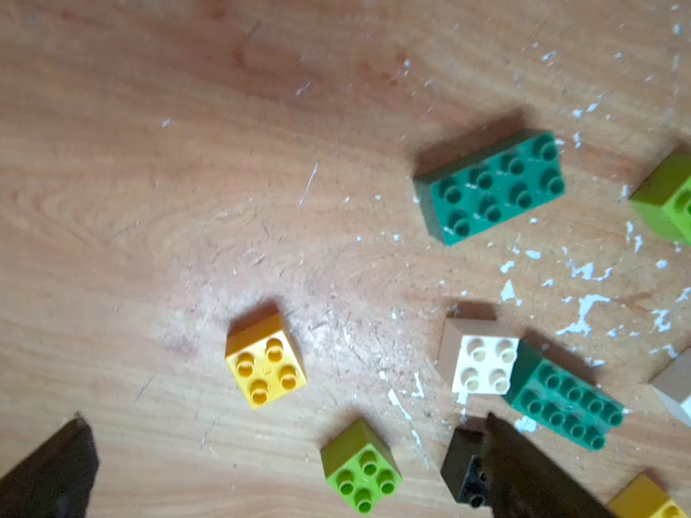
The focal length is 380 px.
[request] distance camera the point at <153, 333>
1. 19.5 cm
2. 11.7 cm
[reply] 1
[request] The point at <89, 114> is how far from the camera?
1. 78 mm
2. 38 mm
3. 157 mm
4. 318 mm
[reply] 3
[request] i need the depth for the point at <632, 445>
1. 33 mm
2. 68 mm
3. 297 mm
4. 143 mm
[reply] 3
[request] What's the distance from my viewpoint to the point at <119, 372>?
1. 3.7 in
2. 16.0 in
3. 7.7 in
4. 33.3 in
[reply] 3
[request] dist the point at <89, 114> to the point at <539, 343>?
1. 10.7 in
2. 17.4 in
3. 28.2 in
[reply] 1
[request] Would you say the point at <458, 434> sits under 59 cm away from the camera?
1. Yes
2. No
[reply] 1
